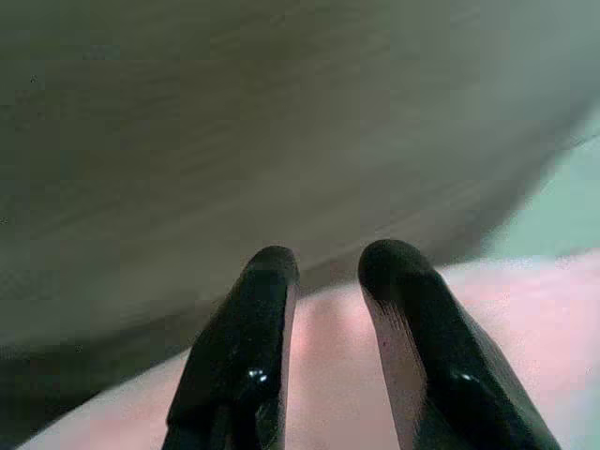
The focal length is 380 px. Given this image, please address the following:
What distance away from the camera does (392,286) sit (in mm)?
77

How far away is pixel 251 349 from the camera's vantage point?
0.197ft

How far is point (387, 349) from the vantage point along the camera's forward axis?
0.084 meters

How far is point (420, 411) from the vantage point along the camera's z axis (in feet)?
0.208

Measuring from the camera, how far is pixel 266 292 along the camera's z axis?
0.071 m

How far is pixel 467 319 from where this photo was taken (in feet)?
0.221

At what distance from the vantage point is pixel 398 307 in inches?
2.82

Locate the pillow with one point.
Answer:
(487,319)

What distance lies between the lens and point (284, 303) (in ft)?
0.236
